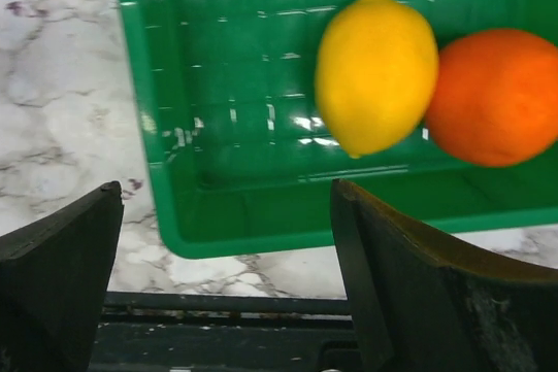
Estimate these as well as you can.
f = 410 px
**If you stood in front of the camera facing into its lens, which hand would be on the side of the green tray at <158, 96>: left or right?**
right

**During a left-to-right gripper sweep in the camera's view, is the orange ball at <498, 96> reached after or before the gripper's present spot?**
after

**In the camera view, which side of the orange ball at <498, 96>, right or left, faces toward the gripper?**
left

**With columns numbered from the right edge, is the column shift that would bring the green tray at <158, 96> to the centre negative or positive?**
negative

